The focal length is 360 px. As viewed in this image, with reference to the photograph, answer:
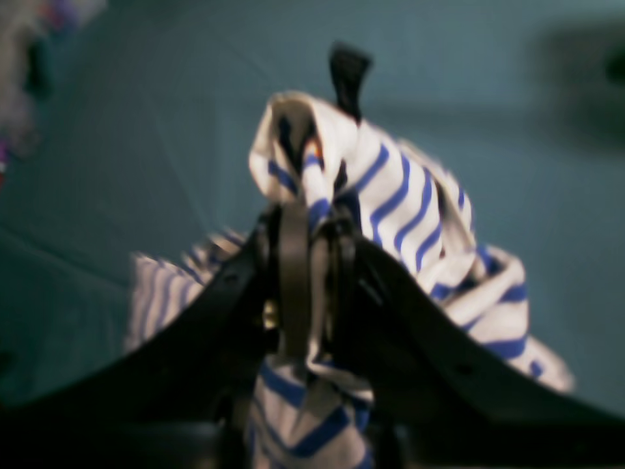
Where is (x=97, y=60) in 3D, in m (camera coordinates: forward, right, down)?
(0.452, -0.272, -0.220)

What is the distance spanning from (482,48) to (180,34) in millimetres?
320

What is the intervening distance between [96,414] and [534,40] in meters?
0.32

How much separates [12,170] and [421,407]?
0.59 meters

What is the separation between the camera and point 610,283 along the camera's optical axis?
0.652ft

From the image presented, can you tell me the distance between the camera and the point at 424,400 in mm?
61

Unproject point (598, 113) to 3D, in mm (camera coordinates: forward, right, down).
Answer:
(220, 179, -76)

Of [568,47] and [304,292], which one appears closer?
[304,292]

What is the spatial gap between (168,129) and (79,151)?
136 millimetres

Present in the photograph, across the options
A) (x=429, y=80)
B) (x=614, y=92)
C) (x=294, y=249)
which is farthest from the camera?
(x=429, y=80)

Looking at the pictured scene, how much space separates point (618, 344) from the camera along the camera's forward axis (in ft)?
0.62

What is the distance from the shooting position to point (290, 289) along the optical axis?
9.1 centimetres

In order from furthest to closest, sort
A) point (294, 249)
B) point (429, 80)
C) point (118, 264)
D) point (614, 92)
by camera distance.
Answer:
point (118, 264) → point (429, 80) → point (614, 92) → point (294, 249)

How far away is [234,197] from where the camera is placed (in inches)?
12.43

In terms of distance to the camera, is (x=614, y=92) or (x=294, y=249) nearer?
(x=294, y=249)

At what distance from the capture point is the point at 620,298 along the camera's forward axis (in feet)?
0.64

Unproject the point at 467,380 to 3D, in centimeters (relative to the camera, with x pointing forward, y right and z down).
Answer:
(5.4, 2.4, 2.2)

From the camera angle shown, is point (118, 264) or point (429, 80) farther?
point (118, 264)

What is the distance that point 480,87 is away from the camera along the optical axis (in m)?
0.26

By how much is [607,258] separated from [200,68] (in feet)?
1.26

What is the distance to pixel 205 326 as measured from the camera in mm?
66

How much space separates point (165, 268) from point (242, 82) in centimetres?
19.0

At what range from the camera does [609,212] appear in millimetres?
206
